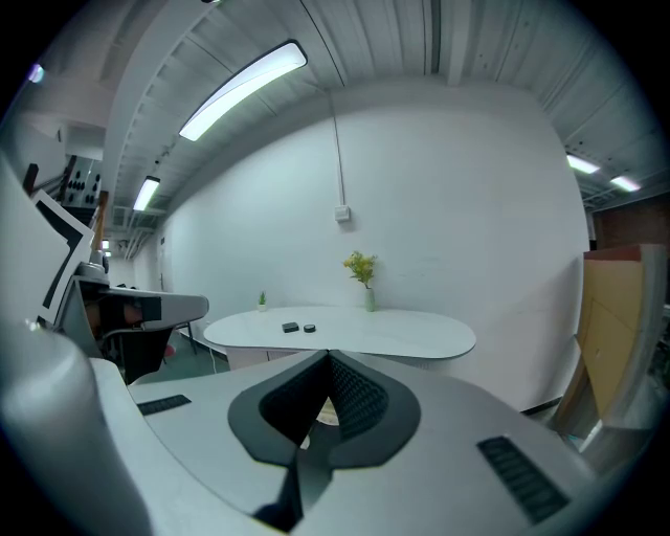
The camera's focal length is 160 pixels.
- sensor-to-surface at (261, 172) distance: 1.15 m.
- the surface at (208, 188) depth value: 1.49 m.
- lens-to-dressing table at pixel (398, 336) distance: 0.50 m.
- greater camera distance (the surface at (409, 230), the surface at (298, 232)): The surface at (298, 232).
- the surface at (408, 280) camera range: 0.83 m.
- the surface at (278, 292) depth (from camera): 1.17 m.
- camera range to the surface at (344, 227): 0.94 m.
